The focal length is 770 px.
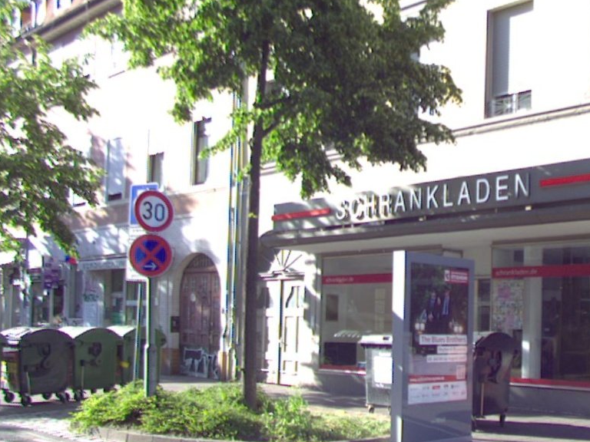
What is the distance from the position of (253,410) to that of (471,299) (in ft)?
12.5

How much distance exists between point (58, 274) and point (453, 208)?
18.2 meters

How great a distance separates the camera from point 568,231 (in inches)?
489

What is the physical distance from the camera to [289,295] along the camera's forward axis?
62.9ft

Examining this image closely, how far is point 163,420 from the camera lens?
10.3 meters

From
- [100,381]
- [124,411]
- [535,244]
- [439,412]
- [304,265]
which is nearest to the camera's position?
[439,412]

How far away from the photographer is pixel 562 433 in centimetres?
1060

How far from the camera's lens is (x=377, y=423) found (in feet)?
36.4

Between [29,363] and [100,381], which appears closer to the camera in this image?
[29,363]

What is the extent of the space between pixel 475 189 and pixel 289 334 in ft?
24.9

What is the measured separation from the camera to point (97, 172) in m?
22.0

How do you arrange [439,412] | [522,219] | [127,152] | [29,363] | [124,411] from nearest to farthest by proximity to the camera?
1. [439,412]
2. [124,411]
3. [522,219]
4. [29,363]
5. [127,152]

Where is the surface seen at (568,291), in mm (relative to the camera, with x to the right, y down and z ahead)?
(6851, 1680, 18461)

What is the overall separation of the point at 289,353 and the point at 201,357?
3804 mm

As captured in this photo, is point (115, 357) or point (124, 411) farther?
point (115, 357)

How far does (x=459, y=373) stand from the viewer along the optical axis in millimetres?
9718

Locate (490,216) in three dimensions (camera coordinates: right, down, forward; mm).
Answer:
(3250, -89, 12472)

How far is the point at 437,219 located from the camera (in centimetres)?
1581

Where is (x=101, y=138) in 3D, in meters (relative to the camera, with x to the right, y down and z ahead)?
(-6.20, -2.55, 26.80)

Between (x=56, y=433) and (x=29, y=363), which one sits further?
(x=29, y=363)

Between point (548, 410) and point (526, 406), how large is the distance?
452 millimetres

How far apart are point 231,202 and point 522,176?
33.0ft

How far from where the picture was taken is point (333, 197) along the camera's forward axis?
15.8 m
